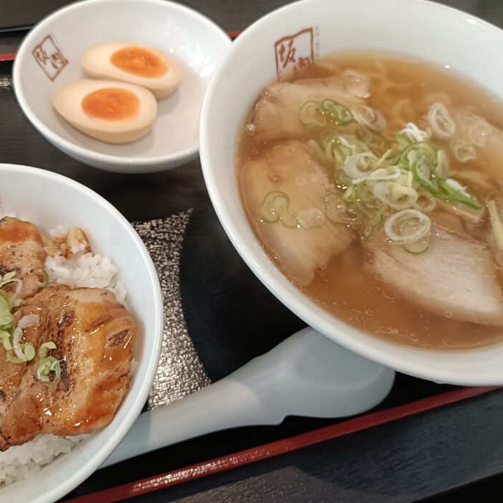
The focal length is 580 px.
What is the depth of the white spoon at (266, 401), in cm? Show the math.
Edge pixels: (124, 436), (394, 381)
True size parallel to the image plane ≈ 10.9 cm
Size in the image = √((394 − 124)² + (436 − 381)²) = 276 px
Depth = focal length × true size ÷ size in the image = 580 × 10.9 ÷ 276 = 22.9 cm
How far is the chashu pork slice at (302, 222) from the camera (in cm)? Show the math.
Edge pixels: (244, 156), (308, 284)
True size parallel to the image plane ≈ 5.9 cm
Size in the image = √((308 − 244)² + (284 − 156)²) = 143 px
Depth = focal length × true size ÷ size in the image = 580 × 5.9 ÷ 143 = 23.9 cm
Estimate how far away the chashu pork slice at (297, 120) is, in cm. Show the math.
Edge pixels: (251, 113), (368, 97)
True size parallel to the image plane ≈ 5.3 cm
Size in the image = √((368 − 251)² + (113 − 97)²) = 118 px
Depth = focal length × true size ÷ size in the image = 580 × 5.3 ÷ 118 = 26.1 cm
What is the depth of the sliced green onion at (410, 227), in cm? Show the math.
Edge pixels: (383, 225), (431, 225)
True size parallel to the image plane ≈ 2.0 cm
Size in the image = 431 − 383 = 48 px
Depth = focal length × true size ÷ size in the image = 580 × 2.0 ÷ 48 = 24.2 cm
